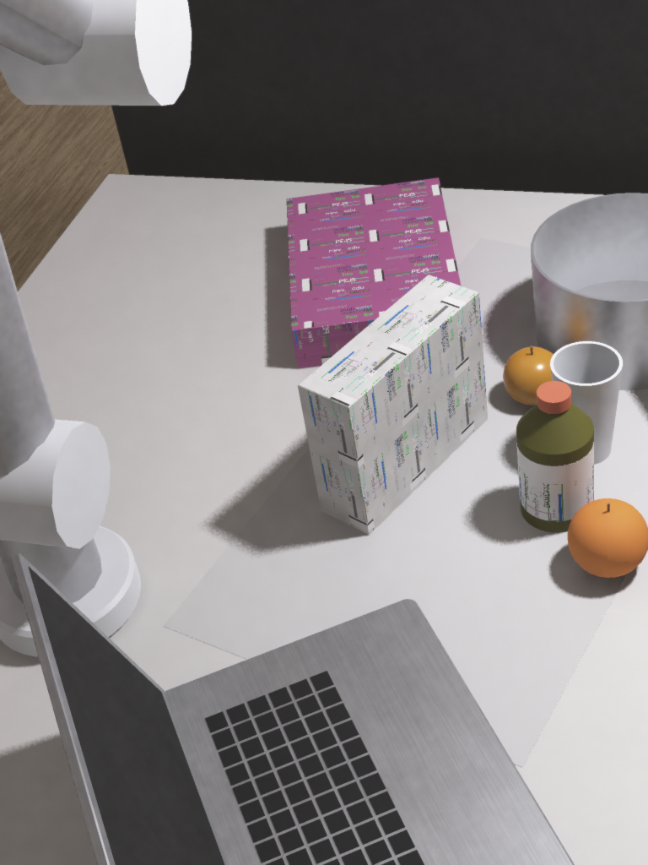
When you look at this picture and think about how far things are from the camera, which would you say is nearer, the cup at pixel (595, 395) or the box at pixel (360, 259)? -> cup
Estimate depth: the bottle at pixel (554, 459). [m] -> 1.19
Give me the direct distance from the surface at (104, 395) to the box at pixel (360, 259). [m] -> 0.33
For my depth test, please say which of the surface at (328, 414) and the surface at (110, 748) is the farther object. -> surface at (328, 414)
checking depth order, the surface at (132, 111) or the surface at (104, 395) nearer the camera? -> surface at (104, 395)
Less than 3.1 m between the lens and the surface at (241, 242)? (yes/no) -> yes
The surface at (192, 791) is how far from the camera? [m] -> 1.05
